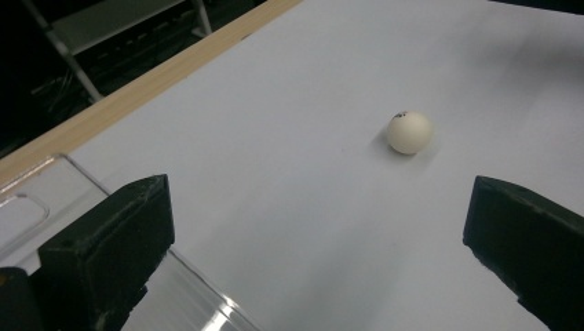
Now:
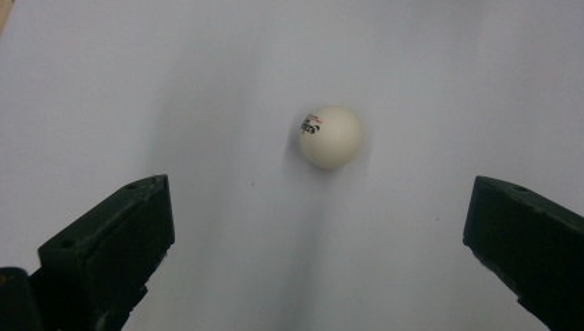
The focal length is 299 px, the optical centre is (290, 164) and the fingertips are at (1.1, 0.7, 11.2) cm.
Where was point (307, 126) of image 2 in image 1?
[397, 115]
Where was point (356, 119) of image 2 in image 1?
[429, 125]
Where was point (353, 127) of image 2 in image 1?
[426, 125]
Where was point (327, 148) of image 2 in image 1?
[405, 129]
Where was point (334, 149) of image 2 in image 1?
[410, 131]
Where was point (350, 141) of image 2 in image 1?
[423, 133]
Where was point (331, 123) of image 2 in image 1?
[412, 116]
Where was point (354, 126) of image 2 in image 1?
[427, 125]
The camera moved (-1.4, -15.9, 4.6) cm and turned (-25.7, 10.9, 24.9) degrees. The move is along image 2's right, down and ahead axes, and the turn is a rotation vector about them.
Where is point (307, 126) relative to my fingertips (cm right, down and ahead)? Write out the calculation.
Same point in image 1: (397, 115)
Lens distortion: small
Corrected for the turn = (397, 115) rotated by (25.7, -10.9, -24.9) degrees = (286, -74)
Disparity in y = -74 - 126 = -200 px
Pixels from centre = -74 - 164 = -238 px
Depth = (focal length * move down - pixels from centre * move ahead) / disparity = (299 * (-15.9) - (-238) * 4.6) / (-200) = (-4754.1 - (-1094.8)) / (-200) = -3659.3 / (-200) = 18.3 cm
Right of the camera = (x - centre x) * depth / focal length = (307 - 290) * 18.3 / 299 = 1.0 cm
Down from the camera = (y - centre y) * depth / focal length = (126 - 164) * 18.3 / 299 = -2.3 cm
From the fingertips = (right, down, depth) - fingertips = (1.0, -2.3, 18.3) - (1.1, 0.7, 11.2) = (-0.1, -3.0, 7.1) cm
If I closed now, would that point be between the fingertips? no
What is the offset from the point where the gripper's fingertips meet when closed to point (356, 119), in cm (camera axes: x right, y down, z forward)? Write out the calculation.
Same point in image 1: (429, 125)
Lens distortion: small
Corrected for the turn = (429, 125) rotated by (25.7, -10.9, -24.9) degrees = (323, -75)
Disparity in y = -75 - 119 = -194 px
Pixels from centre = -75 - 164 = -239 px
Depth = (focal length * move down - pixels from centre * move ahead) / disparity = (299 * (-15.9) - (-239) * 4.6) / (-194) = (-4754.1 - (-1099.4)) / (-194) = -3654.7 / (-194) = 18.8 cm
Right of the camera = (x - centre x) * depth / focal length = (356 - 290) * 18.8 / 299 = 4.1 cm
Down from the camera = (y - centre y) * depth / focal length = (119 - 164) * 18.8 / 299 = -2.8 cm
From the fingertips = (right, down, depth) - fingertips = (4.1, -2.8, 18.8) - (1.1, 0.7, 11.2) = (3.0, -3.5, 7.6) cm
If I closed now, would that point be between the fingertips? no
